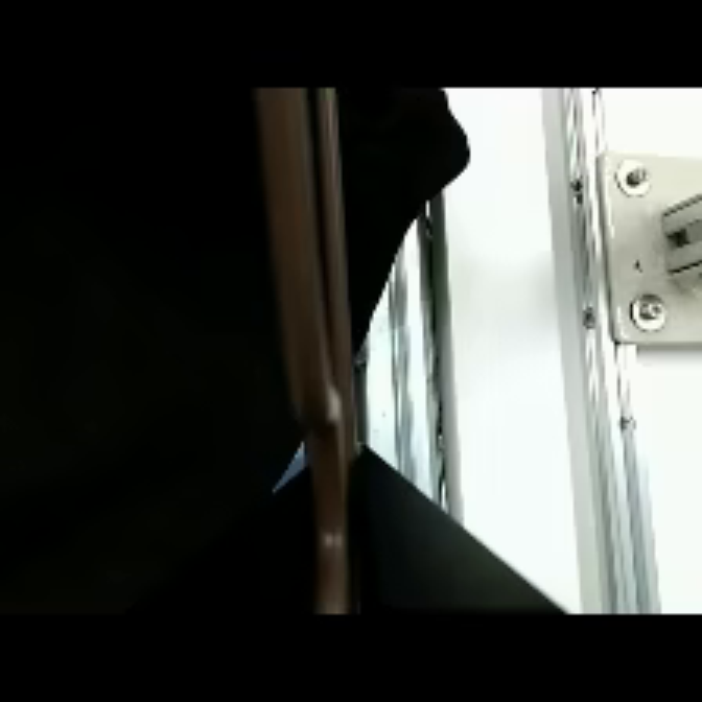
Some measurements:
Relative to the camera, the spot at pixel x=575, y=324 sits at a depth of 0.383 m.
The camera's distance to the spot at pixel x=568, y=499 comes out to 0.369 m.
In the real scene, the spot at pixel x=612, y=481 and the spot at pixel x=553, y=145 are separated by 0.175 m, point to point.
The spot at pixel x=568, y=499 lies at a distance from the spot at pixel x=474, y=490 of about 0.050 m.
